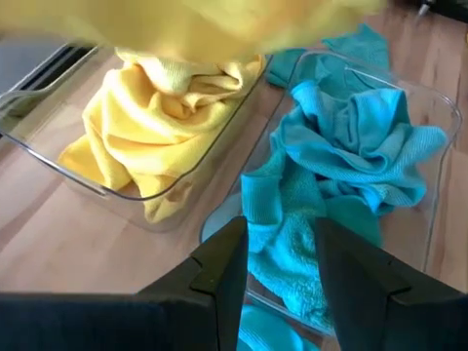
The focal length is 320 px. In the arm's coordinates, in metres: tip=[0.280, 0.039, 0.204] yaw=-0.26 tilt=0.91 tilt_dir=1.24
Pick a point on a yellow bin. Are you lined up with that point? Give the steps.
Yellow bin: pixel (30, 136)
Spot straight below the gripper: (249, 318)
Offset right in the image ≈ -0.253 m
Offset up in the image ≈ 0.190 m
Image right, in the arm's axes = (cos(yaw), sin(yaw)) = (cos(-0.26), sin(-0.26)) = (0.966, -0.257)
Image up, in the arm's axes = (-sin(yaw), cos(yaw)) = (0.257, 0.966)
Move = offset right * image right + offset up * image up = -0.253 * (0.966, -0.257) + 0.190 * (0.257, 0.966) = (-0.196, 0.249) m
New position = tip + move = (0.280, 0.039) + (-0.196, 0.249) = (0.084, 0.288) m
Distance to move = sqrt((-0.196)^2 + 0.249^2) = 0.317 m
Lined up (within 0.02 m)? 0.317 >= 0.02, so no
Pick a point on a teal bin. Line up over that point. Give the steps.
Teal bin: pixel (445, 116)
Spot straight below the gripper: (249, 318)
Offset right in the image ≈ 0.273 m
Offset up in the image ≈ 0.267 m
Image right, in the arm's axes = (cos(yaw), sin(yaw)) = (cos(-0.26), sin(-0.26)) = (0.966, -0.257)
Image up, in the arm's axes = (-sin(yaw), cos(yaw)) = (0.257, 0.966)
Move = offset right * image right + offset up * image up = 0.273 * (0.966, -0.257) + 0.267 * (0.257, 0.966) = (0.332, 0.188) m
New position = tip + move = (0.280, 0.039) + (0.332, 0.188) = (0.612, 0.227) m
Distance to move = sqrt(0.332^2 + 0.188^2) = 0.382 m
Lined up before the move (within 0.02 m)? 0.382 >= 0.02, so no
